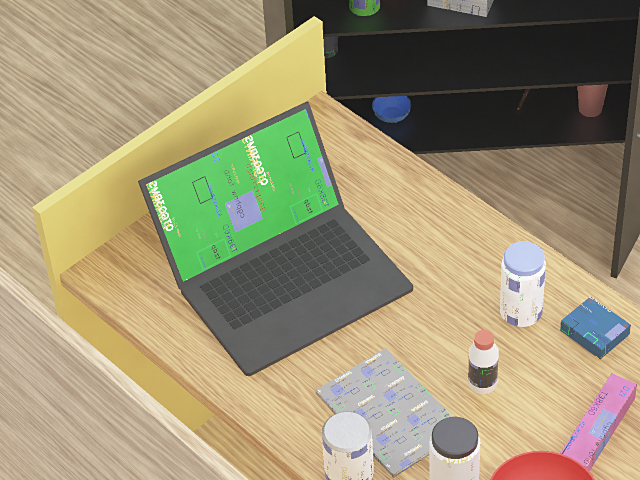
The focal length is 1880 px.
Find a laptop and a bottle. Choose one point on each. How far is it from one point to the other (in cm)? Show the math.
Laptop: at (268, 242), depth ≈ 313.5 cm
Bottle: at (483, 363), depth ≈ 286.7 cm
Offset across the image ≈ 38.3 cm
Depth offset = 313.5 - 286.7 = 26.8 cm
Straight-line distance = √(offset across the image² + depth offset²) = √(38.3² + 26.8²) = 46.7 cm
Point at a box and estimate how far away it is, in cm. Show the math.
Position in the image: (595, 327)
Edges: (573, 311), (617, 343)
Span in the image = √((617 - 573)² + (343 - 311)²) = 54 px
Actual span ≈ 8.8 cm
Depth = focal length · actual span / span in the image = 1880 · 8.8 / 54 = 306.4 cm
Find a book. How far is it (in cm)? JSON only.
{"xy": [388, 409], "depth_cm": 290.1}
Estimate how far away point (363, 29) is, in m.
3.924
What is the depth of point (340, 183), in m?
3.240
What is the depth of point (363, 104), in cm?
429.8
